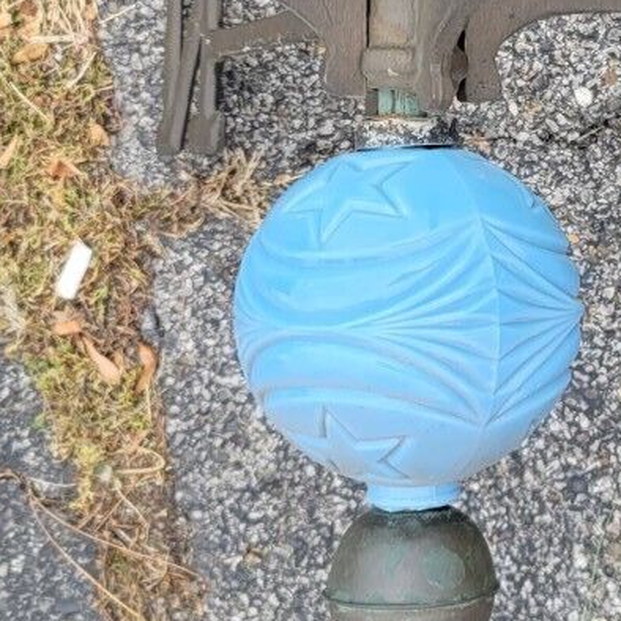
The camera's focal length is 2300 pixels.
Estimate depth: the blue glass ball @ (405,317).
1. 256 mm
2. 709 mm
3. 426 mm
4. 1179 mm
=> 2. 709 mm
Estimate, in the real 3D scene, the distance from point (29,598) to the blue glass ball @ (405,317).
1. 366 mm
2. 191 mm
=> 1. 366 mm
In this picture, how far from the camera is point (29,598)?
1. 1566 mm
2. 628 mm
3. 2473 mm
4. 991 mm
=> 4. 991 mm
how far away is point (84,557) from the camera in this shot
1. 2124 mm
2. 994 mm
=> 2. 994 mm
